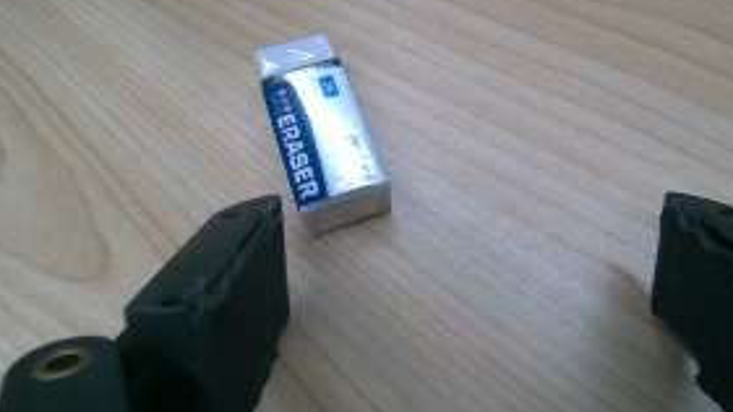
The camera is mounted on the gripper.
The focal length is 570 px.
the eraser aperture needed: 1.6 cm
